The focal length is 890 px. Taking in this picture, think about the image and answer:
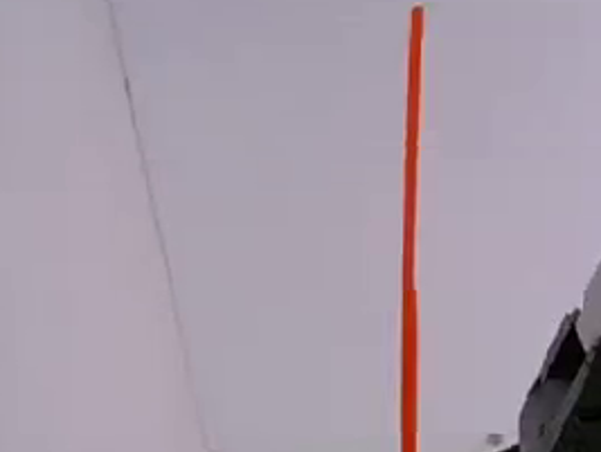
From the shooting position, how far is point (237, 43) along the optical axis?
78.7cm

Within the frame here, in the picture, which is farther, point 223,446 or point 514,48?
point 223,446

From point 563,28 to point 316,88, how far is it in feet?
0.73

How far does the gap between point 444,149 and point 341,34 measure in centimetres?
13.8

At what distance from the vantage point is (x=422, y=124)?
2.589 feet

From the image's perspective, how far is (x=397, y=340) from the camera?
0.87 metres

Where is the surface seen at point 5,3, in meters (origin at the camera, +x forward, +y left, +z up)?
(0.621, 0.197, 0.150)

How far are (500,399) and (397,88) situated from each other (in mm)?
333

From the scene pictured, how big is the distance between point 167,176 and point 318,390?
0.861 feet

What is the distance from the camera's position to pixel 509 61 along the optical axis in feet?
2.49

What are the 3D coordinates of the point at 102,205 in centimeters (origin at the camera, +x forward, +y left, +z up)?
(74.6, 15.9, 1.7)

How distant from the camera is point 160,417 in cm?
82.9

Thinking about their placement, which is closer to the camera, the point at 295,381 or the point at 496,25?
the point at 496,25

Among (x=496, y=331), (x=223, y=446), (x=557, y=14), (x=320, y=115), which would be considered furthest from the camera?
(x=223, y=446)

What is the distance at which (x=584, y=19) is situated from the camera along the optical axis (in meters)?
0.73

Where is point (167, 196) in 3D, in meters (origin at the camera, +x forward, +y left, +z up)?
(0.844, 0.121, 0.027)

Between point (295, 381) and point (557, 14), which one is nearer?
point (557, 14)

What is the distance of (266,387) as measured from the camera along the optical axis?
0.91m

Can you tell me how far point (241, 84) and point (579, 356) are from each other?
565 mm

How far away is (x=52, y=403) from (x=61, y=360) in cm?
3.2

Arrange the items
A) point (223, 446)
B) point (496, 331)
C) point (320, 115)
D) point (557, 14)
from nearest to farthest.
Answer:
point (557, 14) < point (320, 115) < point (496, 331) < point (223, 446)

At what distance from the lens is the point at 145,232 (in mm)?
833

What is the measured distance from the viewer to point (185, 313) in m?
0.89
